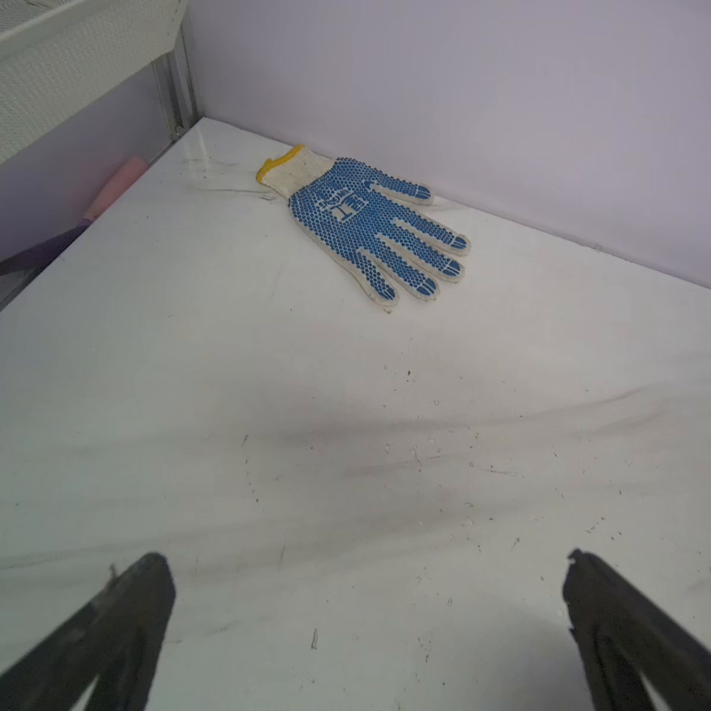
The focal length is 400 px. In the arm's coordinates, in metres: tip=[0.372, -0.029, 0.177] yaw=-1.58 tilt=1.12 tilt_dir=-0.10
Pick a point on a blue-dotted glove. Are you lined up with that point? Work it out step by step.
Blue-dotted glove: pixel (374, 235)
Spot straight below the gripper: (329, 630)
Offset right in the picture ≈ 0.023 m
Offset up in the picture ≈ 0.298 m
Picture right, in the arm's axes = (cos(yaw), sin(yaw)) = (cos(-1.58), sin(-1.58)) = (-0.009, -1.000)
Picture up, in the arm's axes = (-sin(yaw), cos(yaw)) = (1.000, -0.009)
Move = offset right · picture right + offset up · picture up = 0.023 · (-0.009, -1.000) + 0.298 · (1.000, -0.009) = (0.298, -0.026) m
Target = tip + move = (0.372, -0.029) + (0.298, -0.026) = (0.670, -0.055) m
Distance to move = √(0.298² + (-0.026)²) = 0.299 m
Lined up (within 0.02 m)? 0.299 ≥ 0.02, so no
